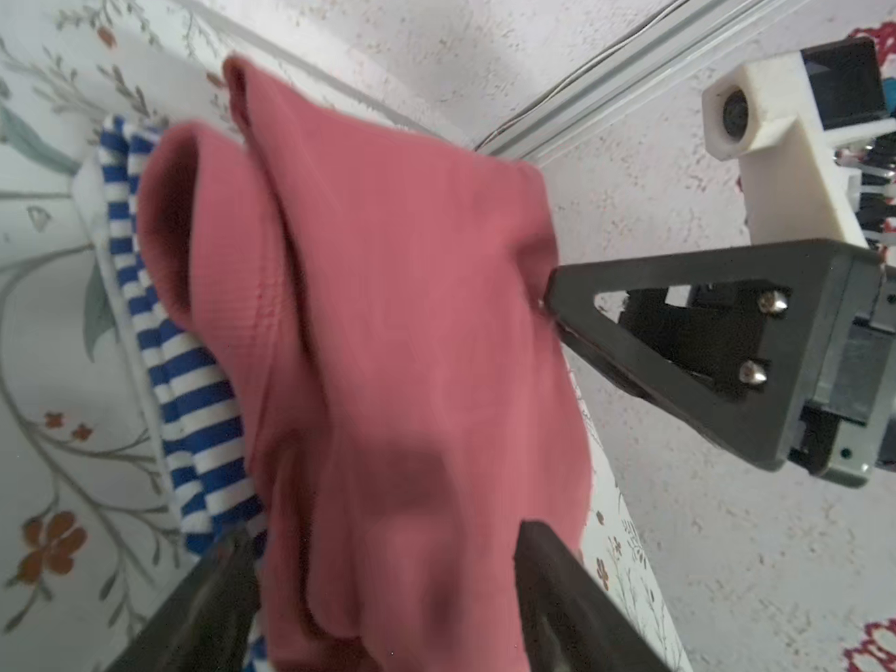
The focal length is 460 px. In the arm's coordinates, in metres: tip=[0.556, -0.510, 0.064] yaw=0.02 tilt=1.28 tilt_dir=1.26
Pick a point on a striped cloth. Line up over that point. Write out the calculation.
Striped cloth: at (214, 491)
Where the gripper would land: (253, 581)
Gap right in the image ≈ -0.027 m
Gap up in the image ≈ 0.011 m
Image right, in the arm's axes = (cos(yaw), sin(yaw)) = (cos(0.02), sin(0.02)) = (1.000, 0.020)
Image up, in the arm's axes = (-sin(yaw), cos(yaw)) = (-0.020, 1.000)
Move = gap right · image right + gap up · image up = -0.027 · (1.000, 0.020) + 0.011 · (-0.020, 1.000) = (-0.027, 0.010) m
Goal = tip + move = (0.556, -0.510) + (-0.027, 0.010) = (0.529, -0.500) m
Distance to move = √((-0.027)² + 0.010²) = 0.029 m
Lined up before moving (within 0.02 m)? 0.029 ≥ 0.02, so no
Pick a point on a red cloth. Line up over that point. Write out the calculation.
Red cloth: at (382, 239)
Where the gripper would land: (253, 581)
Gap right in the image ≈ -0.016 m (as if seen from straight overhead; perspective puts the point's pixel right of the landing spot)
Gap up in the image ≈ 0.064 m
Image right, in the arm's axes = (cos(yaw), sin(yaw)) = (cos(0.02), sin(0.02)) = (1.000, 0.020)
Image up, in the arm's axes = (-sin(yaw), cos(yaw)) = (-0.020, 1.000)
Move = gap right · image right + gap up · image up = -0.016 · (1.000, 0.020) + 0.064 · (-0.020, 1.000) = (-0.017, 0.064) m
Goal = tip + move = (0.556, -0.510) + (-0.017, 0.064) = (0.539, -0.446) m
Distance to move = √((-0.017)² + 0.064²) = 0.066 m
Lined up before moving (within 0.02 m)? 0.066 ≥ 0.02, so no
